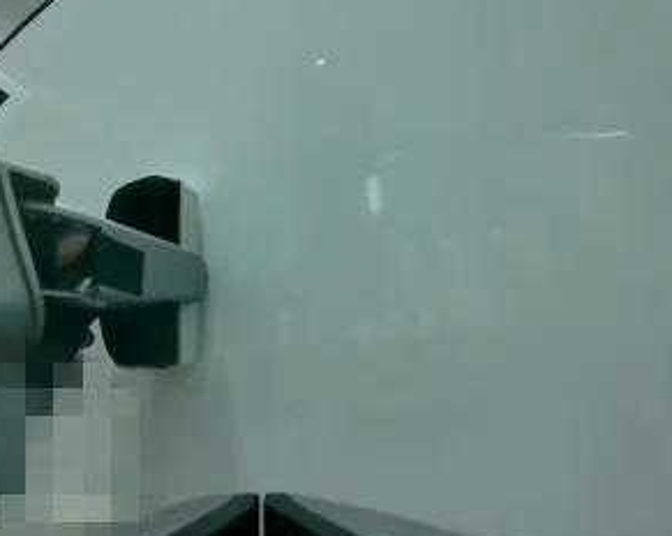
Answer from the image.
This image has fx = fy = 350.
- depth of the eraser seen at (144, 340): 17 centimeters
- farther item, the spot at pixel (426, 405) vs the spot at pixel (102, 77): the spot at pixel (102, 77)
- camera distance the spot at pixel (183, 68) minus the spot at pixel (345, 162): 5 centimeters
- closer one (the spot at pixel (305, 61), the spot at pixel (70, 271)): the spot at pixel (70, 271)
- the spot at pixel (243, 28) depth from viewpoint: 23 centimeters
